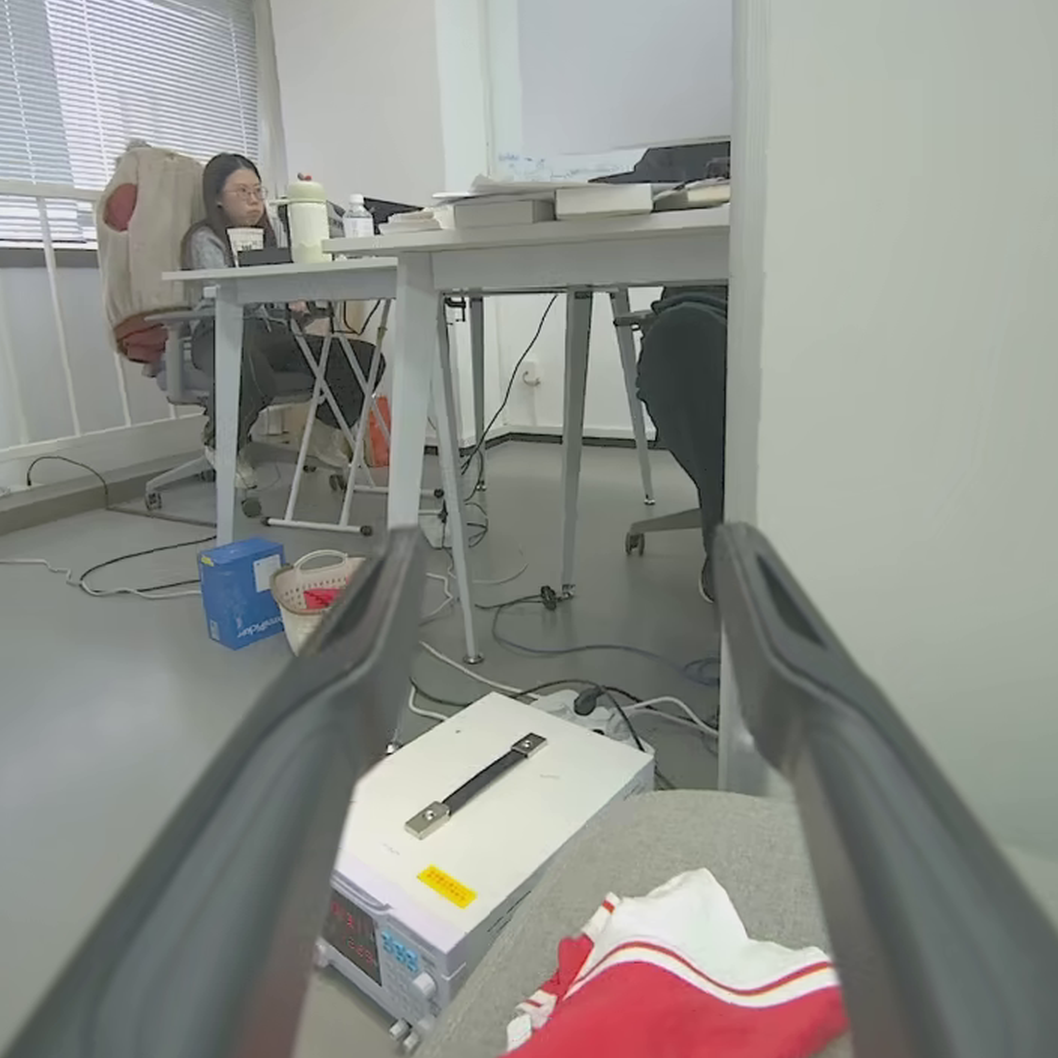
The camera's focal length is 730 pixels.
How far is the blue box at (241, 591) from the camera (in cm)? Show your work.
True size ≈ 22.6 cm
Endpoints: (241, 540), (241, 646)
Size in the image = 646 - 540 = 106 px
Depth = focal length × true size / size in the image = 730 × 22.6 / 106 = 155.6 cm
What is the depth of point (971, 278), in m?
0.534
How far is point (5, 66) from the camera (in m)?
2.206
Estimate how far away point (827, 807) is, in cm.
6.8
